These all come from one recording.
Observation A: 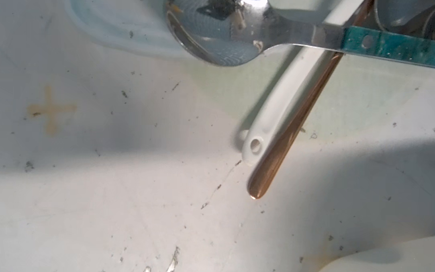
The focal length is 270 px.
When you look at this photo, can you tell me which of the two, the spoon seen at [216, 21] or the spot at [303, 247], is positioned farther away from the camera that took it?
The spot at [303, 247]
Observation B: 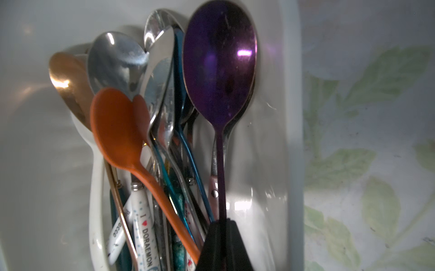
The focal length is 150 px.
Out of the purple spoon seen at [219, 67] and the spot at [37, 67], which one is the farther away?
The spot at [37, 67]
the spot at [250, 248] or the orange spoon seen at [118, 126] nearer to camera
The orange spoon seen at [118, 126]
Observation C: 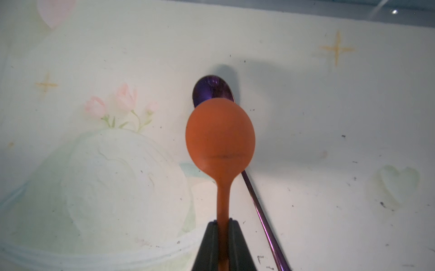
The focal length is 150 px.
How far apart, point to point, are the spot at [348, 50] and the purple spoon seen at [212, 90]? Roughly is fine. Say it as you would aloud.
Six inches
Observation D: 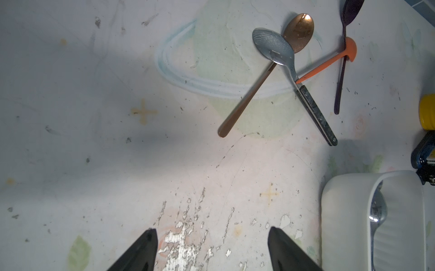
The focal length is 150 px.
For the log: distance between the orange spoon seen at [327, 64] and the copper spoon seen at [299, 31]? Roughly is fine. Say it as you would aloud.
Three inches
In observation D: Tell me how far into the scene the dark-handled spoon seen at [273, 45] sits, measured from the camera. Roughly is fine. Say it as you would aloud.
Eight inches
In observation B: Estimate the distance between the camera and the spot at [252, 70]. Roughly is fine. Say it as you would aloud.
Four inches
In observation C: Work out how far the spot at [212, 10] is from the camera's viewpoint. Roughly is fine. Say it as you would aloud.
Seven inches
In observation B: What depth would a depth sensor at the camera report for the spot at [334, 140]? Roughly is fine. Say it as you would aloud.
Five inches
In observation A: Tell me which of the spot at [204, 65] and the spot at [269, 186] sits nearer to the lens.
The spot at [204, 65]
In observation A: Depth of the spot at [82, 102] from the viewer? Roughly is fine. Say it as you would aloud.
Five inches
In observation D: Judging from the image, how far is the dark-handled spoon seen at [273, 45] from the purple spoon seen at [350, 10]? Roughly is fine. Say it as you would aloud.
Eight inches
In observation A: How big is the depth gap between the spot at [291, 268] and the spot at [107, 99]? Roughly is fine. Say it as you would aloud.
Two inches
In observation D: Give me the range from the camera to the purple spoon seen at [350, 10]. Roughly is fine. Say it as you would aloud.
Eleven inches
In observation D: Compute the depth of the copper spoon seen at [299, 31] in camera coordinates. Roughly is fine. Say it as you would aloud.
Eight inches
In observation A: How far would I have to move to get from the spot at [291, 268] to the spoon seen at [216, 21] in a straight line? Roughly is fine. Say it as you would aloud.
Six inches
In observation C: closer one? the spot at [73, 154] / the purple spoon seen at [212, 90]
The purple spoon seen at [212, 90]
